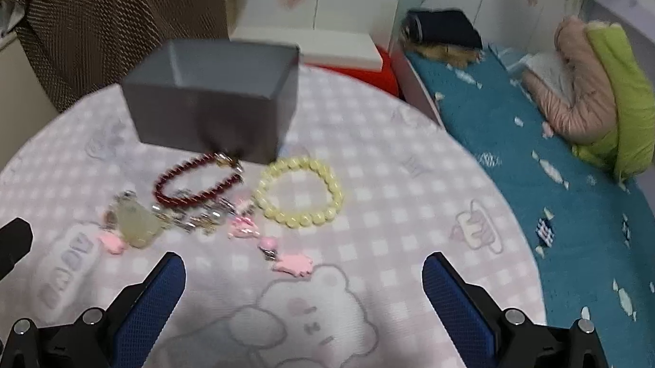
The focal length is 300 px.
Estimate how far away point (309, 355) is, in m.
0.147
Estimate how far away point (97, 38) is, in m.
0.536
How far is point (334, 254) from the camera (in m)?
0.194
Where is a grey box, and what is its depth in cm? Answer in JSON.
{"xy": [202, 95], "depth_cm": 20.1}
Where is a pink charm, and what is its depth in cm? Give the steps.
Position in the image: (297, 265)
Edge pixels: (273, 265), (312, 265)
Size in pixels = 312 - 273 = 39 px
True size ≈ 2.5 cm
Depth = focal length * true size / size in pixels = 300 * 2.5 / 39 = 19.2 cm
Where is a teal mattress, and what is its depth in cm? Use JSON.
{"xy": [541, 183], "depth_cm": 64.5}
